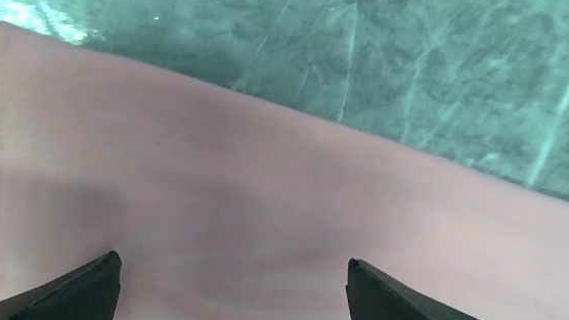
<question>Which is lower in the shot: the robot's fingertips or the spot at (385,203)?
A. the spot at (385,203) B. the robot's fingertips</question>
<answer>B</answer>
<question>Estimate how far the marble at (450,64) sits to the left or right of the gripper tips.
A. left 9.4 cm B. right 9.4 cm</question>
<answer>B</answer>
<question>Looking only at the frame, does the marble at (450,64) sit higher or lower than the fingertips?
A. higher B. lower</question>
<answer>A</answer>
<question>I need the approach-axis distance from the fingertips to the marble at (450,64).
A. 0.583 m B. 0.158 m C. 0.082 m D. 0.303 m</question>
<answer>C</answer>
